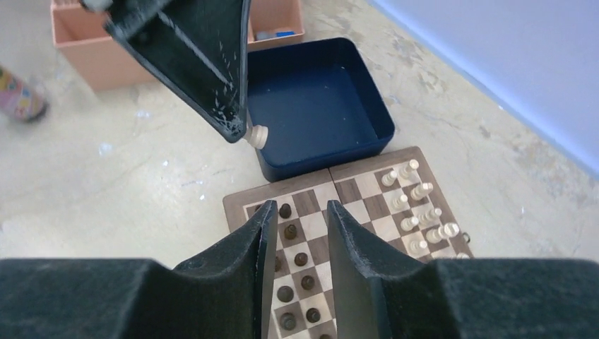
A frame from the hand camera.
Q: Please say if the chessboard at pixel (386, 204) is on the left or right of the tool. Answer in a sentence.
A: For alignment with the chessboard at pixel (386, 204), the direction of travel is right.
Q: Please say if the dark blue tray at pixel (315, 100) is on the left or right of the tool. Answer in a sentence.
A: For alignment with the dark blue tray at pixel (315, 100), the direction of travel is right.
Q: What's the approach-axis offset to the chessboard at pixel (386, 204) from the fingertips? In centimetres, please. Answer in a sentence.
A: The gripper's remaining advance to be level with the chessboard at pixel (386, 204) is 14.1 cm.
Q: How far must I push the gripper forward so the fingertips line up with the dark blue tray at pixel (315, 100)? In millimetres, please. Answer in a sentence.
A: Measured along the approach axis, the fingertips are short of the dark blue tray at pixel (315, 100) by 310 mm.
